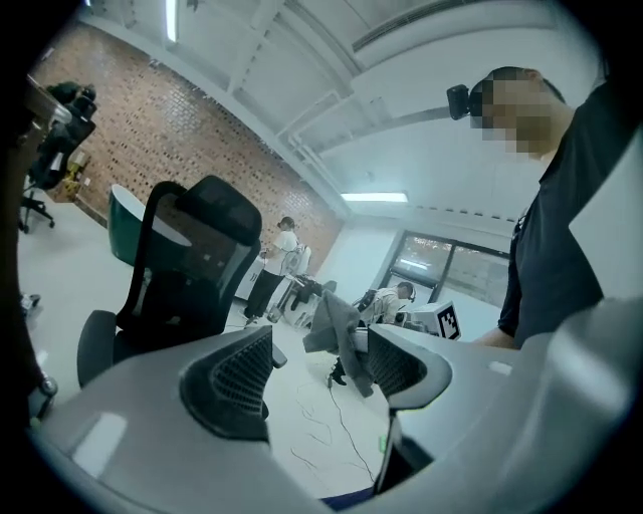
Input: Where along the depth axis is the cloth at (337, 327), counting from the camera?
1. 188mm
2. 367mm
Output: 1.
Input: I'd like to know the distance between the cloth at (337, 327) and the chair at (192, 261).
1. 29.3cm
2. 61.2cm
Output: 2.
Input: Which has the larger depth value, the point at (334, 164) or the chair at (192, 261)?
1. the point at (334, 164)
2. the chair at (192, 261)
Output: 1.
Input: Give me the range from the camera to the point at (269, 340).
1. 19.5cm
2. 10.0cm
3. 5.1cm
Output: 2.
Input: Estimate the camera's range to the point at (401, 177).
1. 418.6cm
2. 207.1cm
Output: 2.
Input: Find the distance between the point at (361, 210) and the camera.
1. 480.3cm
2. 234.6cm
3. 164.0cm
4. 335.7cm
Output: 4.
